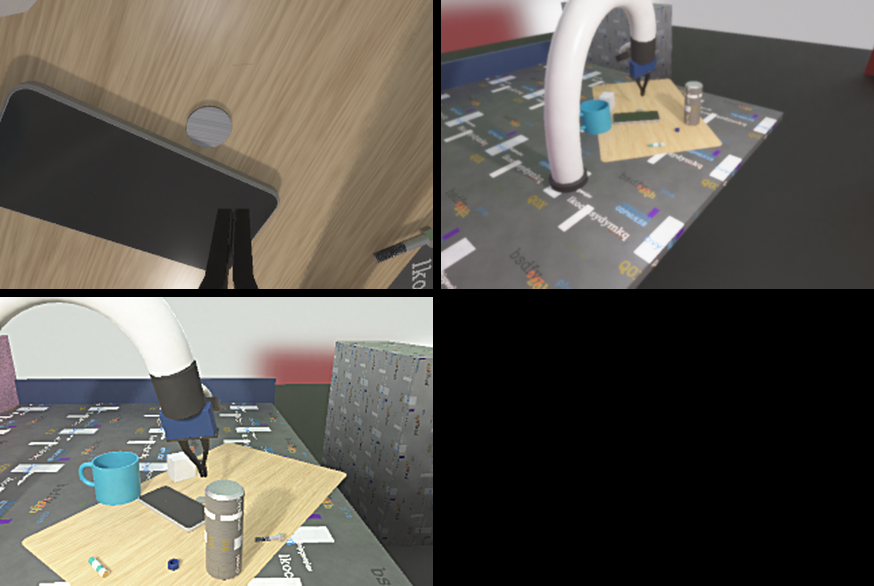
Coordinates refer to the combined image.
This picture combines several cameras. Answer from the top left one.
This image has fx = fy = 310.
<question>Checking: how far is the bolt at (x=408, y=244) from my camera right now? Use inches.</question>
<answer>9.2 in</answer>
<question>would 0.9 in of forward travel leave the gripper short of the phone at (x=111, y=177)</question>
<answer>Yes</answer>
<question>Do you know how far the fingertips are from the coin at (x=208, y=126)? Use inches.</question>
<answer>2.4 in</answer>
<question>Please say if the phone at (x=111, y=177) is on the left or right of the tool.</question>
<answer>Left</answer>
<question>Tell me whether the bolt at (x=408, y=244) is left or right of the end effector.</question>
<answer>Right</answer>
